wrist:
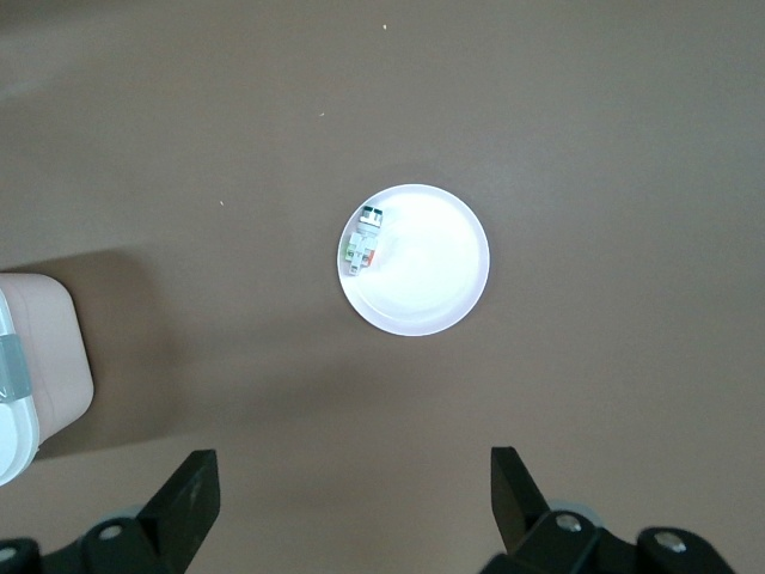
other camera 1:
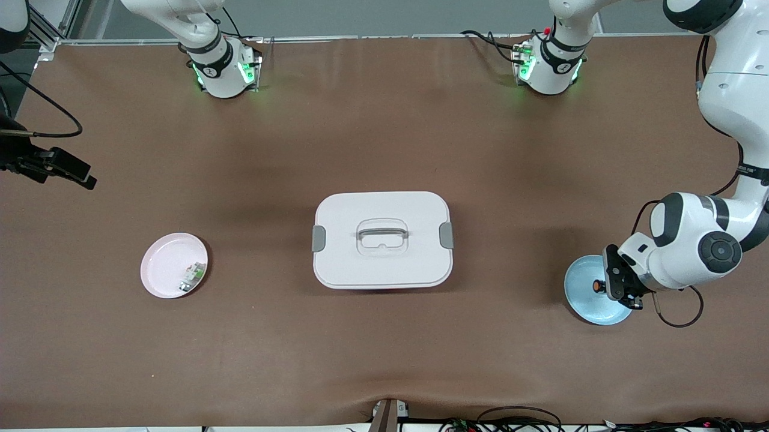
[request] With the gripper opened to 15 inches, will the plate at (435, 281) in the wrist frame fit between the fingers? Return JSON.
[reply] {"estimate": true}
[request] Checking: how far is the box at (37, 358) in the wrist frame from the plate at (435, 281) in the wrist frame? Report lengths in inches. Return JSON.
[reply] {"estimate_in": 18.0}
